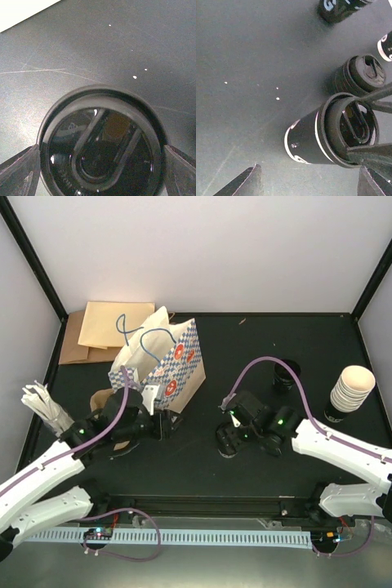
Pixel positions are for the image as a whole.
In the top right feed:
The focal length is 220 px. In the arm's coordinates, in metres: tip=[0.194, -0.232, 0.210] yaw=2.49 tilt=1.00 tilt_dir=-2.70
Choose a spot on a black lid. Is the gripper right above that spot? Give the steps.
Black lid: at (353, 128)
Spot straight below the gripper: (210, 187)
Offset right in the image ~ 0.118 m
Offset up in the image ~ 0.063 m
Image right, in the arm's axes = (cos(yaw), sin(yaw)) = (cos(2.49), sin(2.49)) = (-0.795, 0.606)
Image up, in the arm's axes = (-sin(yaw), cos(yaw)) = (-0.606, -0.795)
Move = offset right * image right + offset up * image up = 0.118 * (-0.795, 0.606) + 0.063 * (-0.606, -0.795) = (-0.132, 0.021) m
New position = tip + move = (0.194, -0.232) + (-0.132, 0.021) = (0.062, -0.211) m
Distance to move = sqrt((-0.132)**2 + 0.021**2) = 0.134 m
Lined up (within 0.02 m)? 0.134 >= 0.02, so no
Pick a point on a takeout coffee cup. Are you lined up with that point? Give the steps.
Takeout coffee cup: at (303, 143)
Spot straight below the gripper: (210, 187)
Offset right in the image ~ 0.086 m
Offset up in the image ~ 0.053 m
Image right, in the arm's axes = (cos(yaw), sin(yaw)) = (cos(2.49), sin(2.49)) = (-0.795, 0.606)
Image up, in the arm's axes = (-sin(yaw), cos(yaw)) = (-0.606, -0.795)
Move = offset right * image right + offset up * image up = 0.086 * (-0.795, 0.606) + 0.053 * (-0.606, -0.795) = (-0.100, 0.010) m
New position = tip + move = (0.194, -0.232) + (-0.100, 0.010) = (0.094, -0.222) m
Distance to move = sqrt((-0.100)**2 + 0.010**2) = 0.100 m
Lined up (within 0.02 m)? 0.100 >= 0.02, so no
